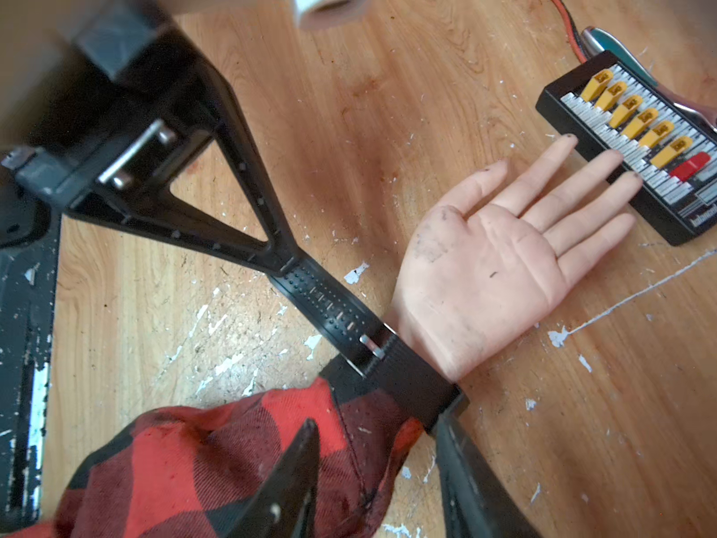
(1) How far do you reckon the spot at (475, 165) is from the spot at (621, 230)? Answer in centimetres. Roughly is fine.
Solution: 11 centimetres.
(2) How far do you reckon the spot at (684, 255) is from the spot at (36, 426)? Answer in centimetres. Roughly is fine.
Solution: 46 centimetres.
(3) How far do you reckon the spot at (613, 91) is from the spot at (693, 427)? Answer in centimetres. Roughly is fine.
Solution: 22 centimetres.
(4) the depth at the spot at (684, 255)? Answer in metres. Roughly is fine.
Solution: 0.19 metres.
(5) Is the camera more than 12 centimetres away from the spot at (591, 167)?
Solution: Yes.
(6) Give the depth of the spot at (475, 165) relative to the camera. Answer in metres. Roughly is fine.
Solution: 0.23 metres.
